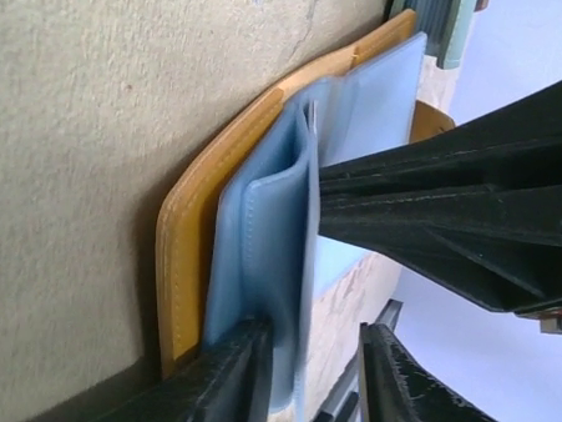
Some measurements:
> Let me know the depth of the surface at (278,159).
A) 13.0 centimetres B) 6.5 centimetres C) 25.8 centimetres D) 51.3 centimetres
A)
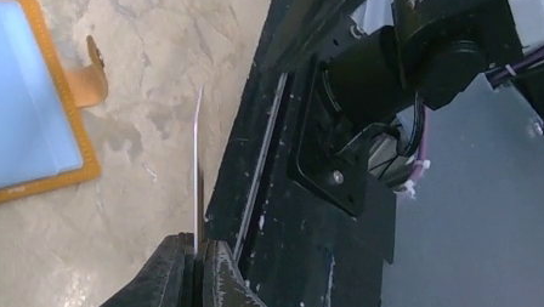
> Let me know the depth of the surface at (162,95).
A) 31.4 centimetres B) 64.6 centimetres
A)
